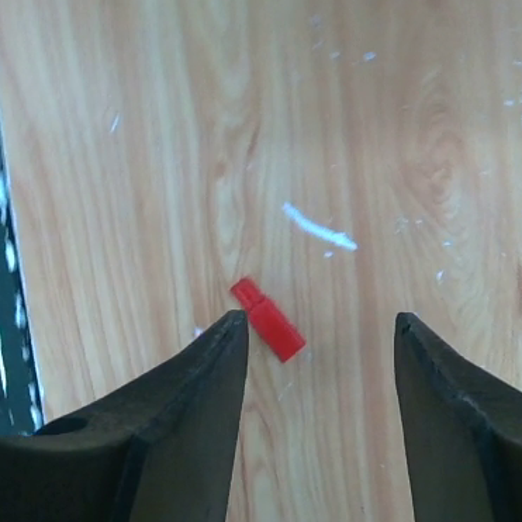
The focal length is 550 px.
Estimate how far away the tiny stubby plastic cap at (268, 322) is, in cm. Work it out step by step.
Real span ≈ 3.4 cm
Opposite edges: (235, 284), (296, 353)
Apparent span = √((296 - 235)² + (353 - 284)²) = 92 px
Depth = focal length · real span / apparent span = 550 · 3.4 / 92 = 20.3 cm
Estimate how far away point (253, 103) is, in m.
0.211
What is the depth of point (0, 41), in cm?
18.7
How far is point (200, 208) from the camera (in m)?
0.207
